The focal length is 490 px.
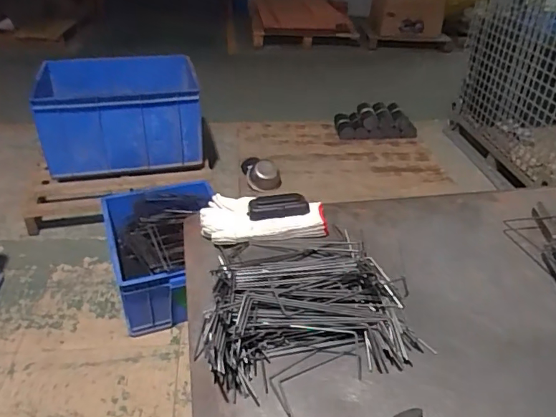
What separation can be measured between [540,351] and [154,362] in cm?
114.6

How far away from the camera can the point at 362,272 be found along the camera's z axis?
0.693 metres

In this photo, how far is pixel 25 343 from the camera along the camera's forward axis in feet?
5.034

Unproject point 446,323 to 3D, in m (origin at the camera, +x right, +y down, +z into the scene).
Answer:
(0.235, 0.160, 0.679)

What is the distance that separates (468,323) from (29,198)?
1953mm

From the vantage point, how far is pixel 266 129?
2.622m

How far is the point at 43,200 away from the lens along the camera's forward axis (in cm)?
207.5

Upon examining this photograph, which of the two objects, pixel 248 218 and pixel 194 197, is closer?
pixel 248 218

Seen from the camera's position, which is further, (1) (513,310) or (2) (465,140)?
(2) (465,140)

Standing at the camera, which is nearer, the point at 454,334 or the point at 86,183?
the point at 454,334

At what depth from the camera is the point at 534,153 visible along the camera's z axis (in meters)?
2.331

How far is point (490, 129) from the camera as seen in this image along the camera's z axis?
2.573 metres

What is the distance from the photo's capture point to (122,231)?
1744 mm

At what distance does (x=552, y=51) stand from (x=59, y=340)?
2172 millimetres

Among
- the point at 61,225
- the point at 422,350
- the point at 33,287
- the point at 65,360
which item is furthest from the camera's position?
the point at 61,225

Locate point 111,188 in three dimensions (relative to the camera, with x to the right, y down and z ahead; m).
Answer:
(-0.732, -0.087, 2.140)

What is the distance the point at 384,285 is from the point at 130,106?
65.78 inches

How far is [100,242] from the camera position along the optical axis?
195.3 cm

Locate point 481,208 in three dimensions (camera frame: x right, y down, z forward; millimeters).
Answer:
(399, -1, 958)

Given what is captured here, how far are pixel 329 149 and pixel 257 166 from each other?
493 millimetres

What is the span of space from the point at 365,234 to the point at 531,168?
6.050ft

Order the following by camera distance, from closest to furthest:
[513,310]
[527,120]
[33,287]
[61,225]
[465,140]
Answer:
[513,310] → [33,287] → [61,225] → [527,120] → [465,140]

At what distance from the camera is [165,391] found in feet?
4.600
